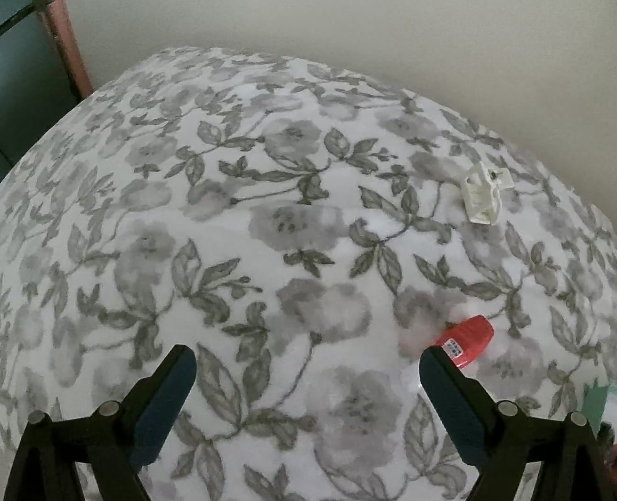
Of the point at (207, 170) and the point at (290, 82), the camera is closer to the point at (207, 170).
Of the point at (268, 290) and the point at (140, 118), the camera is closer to the point at (268, 290).
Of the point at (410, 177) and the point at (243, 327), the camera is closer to the point at (243, 327).
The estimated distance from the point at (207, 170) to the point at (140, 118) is 19 centimeters.
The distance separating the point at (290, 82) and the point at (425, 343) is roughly 37 centimeters.
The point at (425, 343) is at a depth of 19 centimeters.
